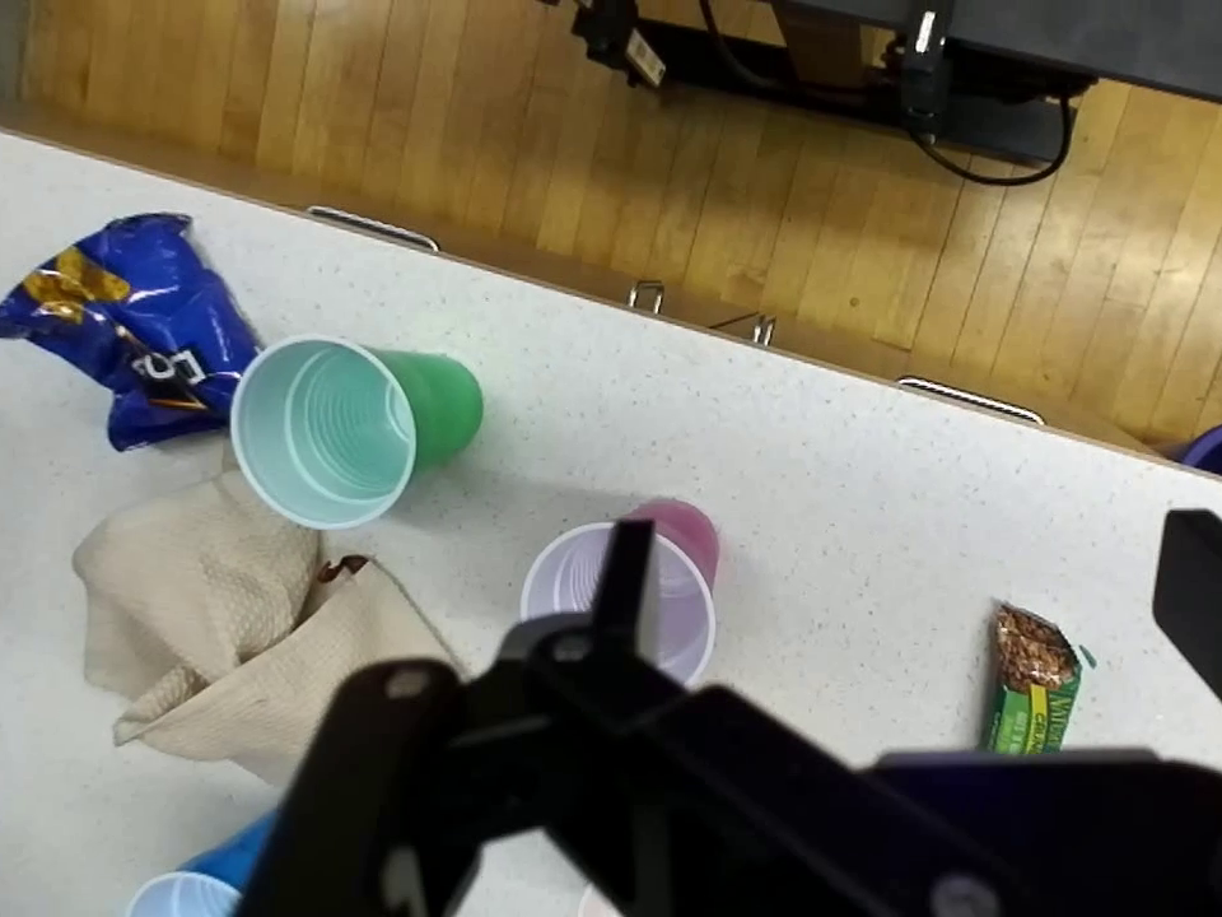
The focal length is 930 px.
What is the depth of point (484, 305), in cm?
52.6
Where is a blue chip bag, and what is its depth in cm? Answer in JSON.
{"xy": [122, 303], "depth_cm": 51.0}
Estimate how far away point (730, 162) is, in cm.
135.5
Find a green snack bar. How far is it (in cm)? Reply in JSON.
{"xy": [1034, 657], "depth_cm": 50.7}
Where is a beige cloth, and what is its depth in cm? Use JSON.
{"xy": [196, 564], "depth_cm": 51.9}
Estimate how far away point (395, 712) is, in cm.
10.2
